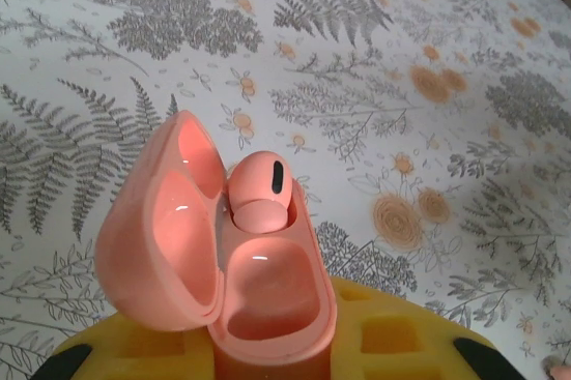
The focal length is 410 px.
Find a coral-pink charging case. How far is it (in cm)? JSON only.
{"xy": [151, 271], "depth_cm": 5.2}
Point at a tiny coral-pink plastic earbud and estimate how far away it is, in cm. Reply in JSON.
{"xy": [570, 378], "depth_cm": 24.7}
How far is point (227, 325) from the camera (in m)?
0.07
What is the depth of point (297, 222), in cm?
8.6
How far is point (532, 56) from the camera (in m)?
0.52
